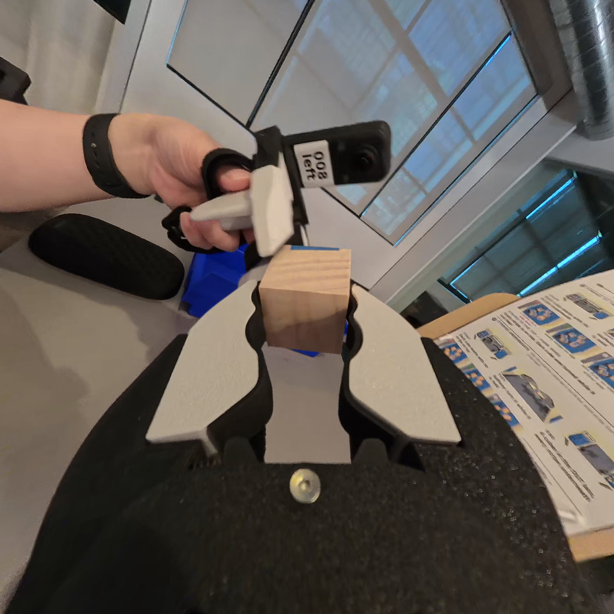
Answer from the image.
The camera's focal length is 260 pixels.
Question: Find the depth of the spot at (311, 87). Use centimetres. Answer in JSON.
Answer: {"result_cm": 231.1}

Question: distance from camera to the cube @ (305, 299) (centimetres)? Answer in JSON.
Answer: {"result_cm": 11.0}

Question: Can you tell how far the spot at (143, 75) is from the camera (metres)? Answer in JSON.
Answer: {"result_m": 2.023}

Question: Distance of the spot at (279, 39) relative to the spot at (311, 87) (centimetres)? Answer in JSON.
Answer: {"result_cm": 39.6}

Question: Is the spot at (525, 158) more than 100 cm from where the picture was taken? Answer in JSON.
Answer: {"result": true}

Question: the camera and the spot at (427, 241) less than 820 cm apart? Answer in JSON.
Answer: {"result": true}

